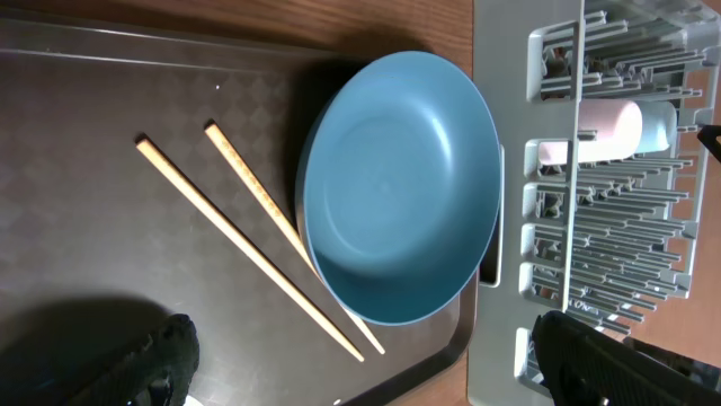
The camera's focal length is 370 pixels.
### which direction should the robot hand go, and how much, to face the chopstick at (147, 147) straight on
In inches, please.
4.7 inches left and 0.4 inches up to line up with the chopstick at (147, 147).

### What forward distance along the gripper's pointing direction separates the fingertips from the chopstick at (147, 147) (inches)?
4.9 inches more.

